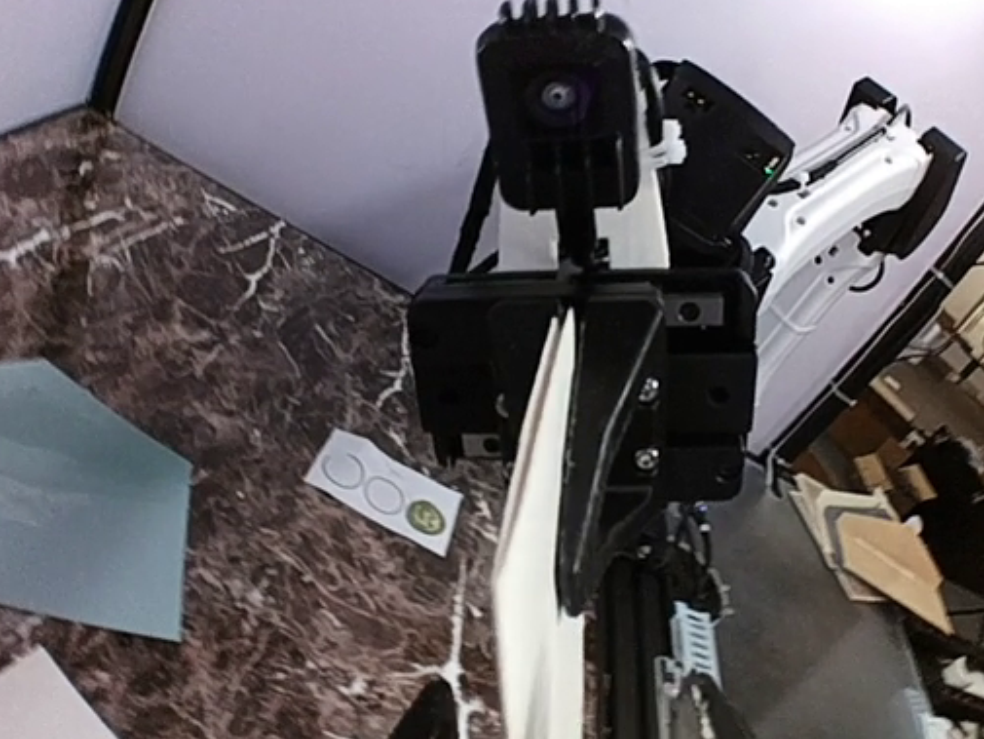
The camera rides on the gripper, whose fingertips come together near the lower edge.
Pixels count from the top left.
Query: State the distance between the gripper fingertips and the small yellow-green round sticker. (in inches)
Result: 16.3 inches
